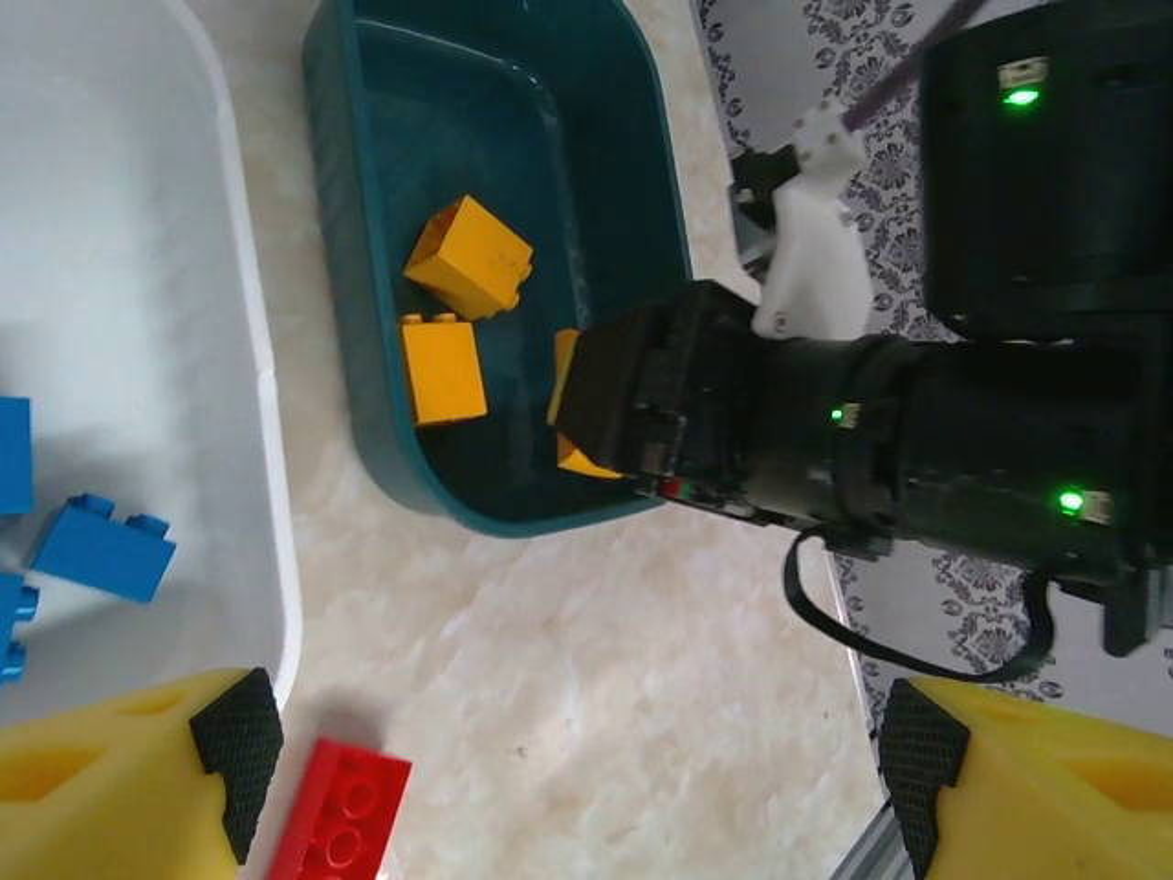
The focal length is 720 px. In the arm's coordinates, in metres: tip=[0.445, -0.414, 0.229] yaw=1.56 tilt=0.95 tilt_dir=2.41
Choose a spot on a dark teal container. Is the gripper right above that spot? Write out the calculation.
Dark teal container: at (523, 105)
Spot straight below the gripper: (168, 634)
Gap right in the picture ≈ 0.133 m
Gap up in the picture ≈ 0.262 m
Picture right, in the arm's axes = (cos(yaw), sin(yaw)) = (cos(1.56), sin(1.56)) = (0.011, 1.000)
Picture up, in the arm's axes = (-sin(yaw), cos(yaw)) = (-1.000, 0.011)
Move = gap right * picture right + gap up * picture up = 0.133 * (0.011, 1.000) + 0.262 * (-1.000, 0.011) = (-0.261, 0.136) m
Target = tip + move = (0.445, -0.414) + (-0.261, 0.136) = (0.184, -0.278) m
Length of the move = sqrt((-0.261)^2 + 0.136^2) = 0.294 m
Lined up (within 0.02 m)? 0.294 >= 0.02, so no
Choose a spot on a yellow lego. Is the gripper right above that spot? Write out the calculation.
Yellow lego: at (470, 257)
Spot straight below the gripper: (168, 634)
Gap right in the picture ≈ 0.088 m
Gap up in the picture ≈ 0.152 m
Picture right, in the arm's axes = (cos(yaw), sin(yaw)) = (cos(1.56), sin(1.56)) = (0.011, 1.000)
Picture up, in the arm's axes = (-sin(yaw), cos(yaw)) = (-1.000, 0.011)
Move = gap right * picture right + gap up * picture up = 0.088 * (0.011, 1.000) + 0.152 * (-1.000, 0.011) = (-0.151, 0.090) m
Target = tip + move = (0.445, -0.414) + (-0.151, 0.090) = (0.294, -0.324) m
Length of the move = sqrt((-0.151)^2 + 0.090^2) = 0.176 m
Lined up (within 0.02 m)? 0.176 >= 0.02, so no
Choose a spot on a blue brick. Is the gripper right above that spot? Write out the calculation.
Blue brick: at (87, 549)
Spot straight below the gripper: (168, 634)
Gap right in the picture ≈ -0.030 m
Gap up in the picture ≈ 0.026 m
Picture right, in the arm's axes = (cos(yaw), sin(yaw)) = (cos(1.56), sin(1.56)) = (0.011, 1.000)
Picture up, in the arm's axes = (-sin(yaw), cos(yaw)) = (-1.000, 0.011)
Move = gap right * picture right + gap up * picture up = -0.030 * (0.011, 1.000) + 0.026 * (-1.000, 0.011) = (-0.026, -0.030) m
Target = tip + move = (0.445, -0.414) + (-0.026, -0.030) = (0.419, -0.444) m
Length of the move = sqrt((-0.026)^2 + (-0.030)^2) = 0.040 m
Lined up (within 0.02 m)? 0.040 >= 0.02, so no
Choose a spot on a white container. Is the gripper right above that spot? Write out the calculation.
White container: at (136, 347)
Spot straight below the gripper: (168, 634)
Gap right in the picture ≈ -0.021 m
Gap up in the picture ≈ 0.096 m
Picture right, in the arm's axes = (cos(yaw), sin(yaw)) = (cos(1.56), sin(1.56)) = (0.011, 1.000)
Picture up, in the arm's axes = (-sin(yaw), cos(yaw)) = (-1.000, 0.011)
Move = gap right * picture right + gap up * picture up = -0.021 * (0.011, 1.000) + 0.096 * (-1.000, 0.011) = (-0.096, -0.020) m
Target = tip + move = (0.445, -0.414) + (-0.096, -0.020) = (0.349, -0.434) m
Length of the move = sqrt((-0.096)^2 + (-0.020)^2) = 0.098 m
Lined up (within 0.02 m)? 0.098 >= 0.02, so no
